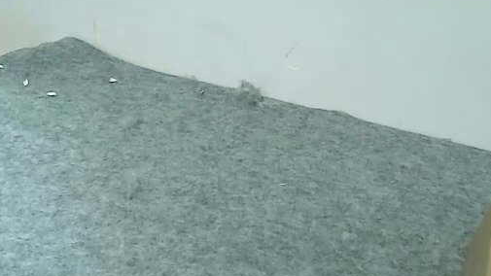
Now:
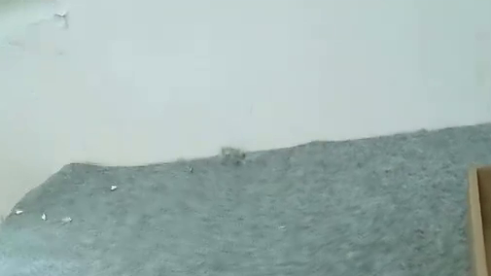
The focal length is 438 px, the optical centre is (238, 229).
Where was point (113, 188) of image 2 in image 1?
[112, 80]
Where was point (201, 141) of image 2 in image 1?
[217, 69]
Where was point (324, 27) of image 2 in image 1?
out of view
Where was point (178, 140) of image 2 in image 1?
[193, 59]
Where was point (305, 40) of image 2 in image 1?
[368, 2]
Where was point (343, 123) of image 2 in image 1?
[368, 106]
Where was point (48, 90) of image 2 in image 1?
out of view
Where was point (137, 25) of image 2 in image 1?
out of view
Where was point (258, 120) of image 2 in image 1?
[284, 70]
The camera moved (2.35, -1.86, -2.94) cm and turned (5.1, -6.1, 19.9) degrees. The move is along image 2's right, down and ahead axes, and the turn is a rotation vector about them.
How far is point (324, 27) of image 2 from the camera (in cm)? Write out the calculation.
Match in image 1: out of view, so can't triangulate
Depth ~ 43.3 cm
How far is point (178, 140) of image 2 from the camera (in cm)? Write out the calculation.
Match in image 1: (193, 59)
Lens distortion: small
With the camera's turn undone = (193, 59) rotated by (-5.1, 6.1, -19.9) degrees = (193, 120)
Shift in y = 120 - 140 = -20 px
Pixels from centre = 120 - 229 = -109 px
Depth = (focal length * move down - pixels from centre * move ahead) / shift = (438 * (-1.86) - (-109) * (-2.94)) / (-20) = (-814.68 - 320.46) / (-20) = -1135.14 / (-20) = 56.8 cm
